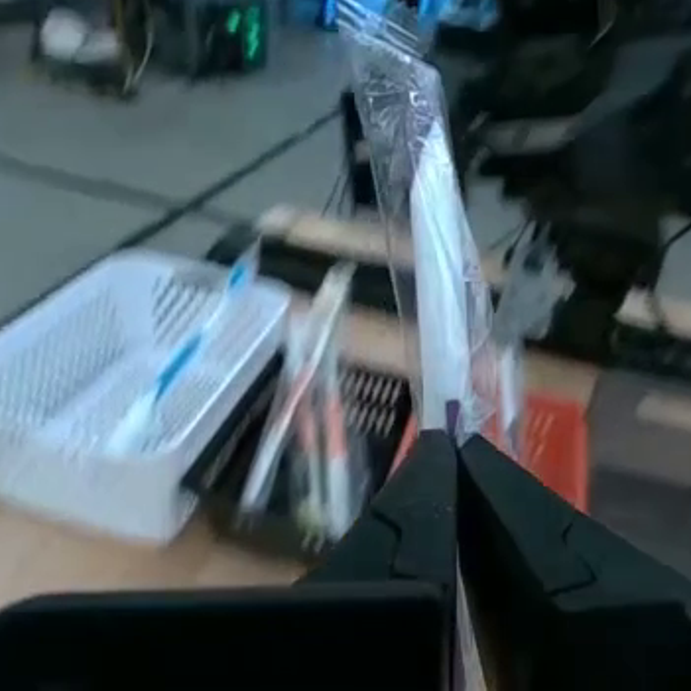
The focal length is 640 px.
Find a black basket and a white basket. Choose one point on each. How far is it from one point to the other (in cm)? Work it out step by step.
Black basket: pixel (375, 392), depth ~ 46.8 cm
White basket: pixel (34, 396), depth ~ 42.5 cm
Offset across the image ~ 22.8 cm
Depth offset = 46.8 - 42.5 = 4.3 cm
Total distance = sqrt(offset across the image**2 + depth offset**2) = sqrt(22.8**2 + 4.3**2) = 23.2 cm
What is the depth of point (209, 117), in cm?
385.3
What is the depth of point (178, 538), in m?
0.387
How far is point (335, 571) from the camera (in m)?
0.061
